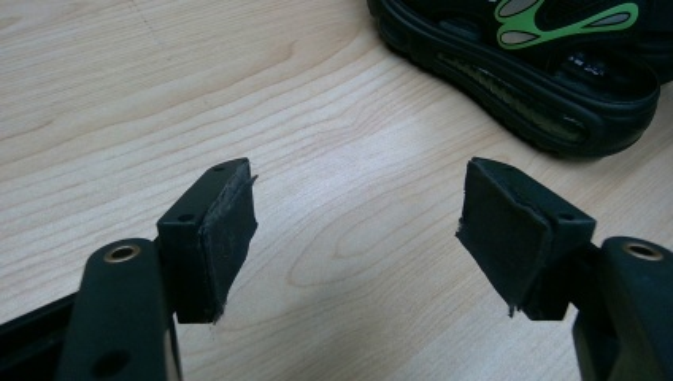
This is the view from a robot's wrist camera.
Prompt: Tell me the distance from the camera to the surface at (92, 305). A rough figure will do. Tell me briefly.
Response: Its depth is about 6 centimetres.

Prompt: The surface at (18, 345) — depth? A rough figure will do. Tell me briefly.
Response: It's about 6 centimetres away.

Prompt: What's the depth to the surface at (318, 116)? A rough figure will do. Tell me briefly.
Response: That's 18 centimetres.

